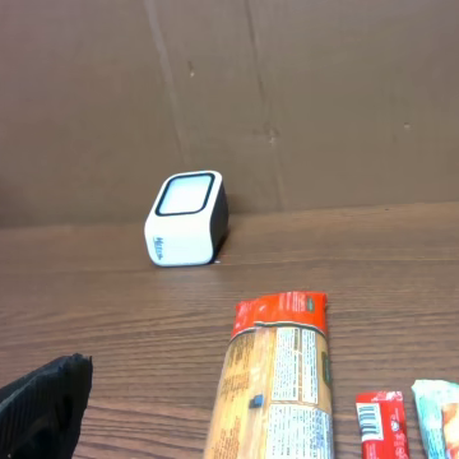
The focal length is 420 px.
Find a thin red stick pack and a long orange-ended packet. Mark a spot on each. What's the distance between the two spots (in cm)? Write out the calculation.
Thin red stick pack: at (381, 408), depth ≈ 28.8 cm
Long orange-ended packet: at (270, 422), depth ≈ 26.3 cm
Offset in the image plane ≈ 7.7 cm
Depth offset = 28.8 - 26.3 = 2.5 cm
Distance = √(offset in the image plane² + depth offset²) = √(7.7² + 2.5²) = 8.1 cm
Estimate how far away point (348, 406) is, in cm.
30.5
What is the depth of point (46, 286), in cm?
54.4
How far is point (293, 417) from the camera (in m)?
0.265
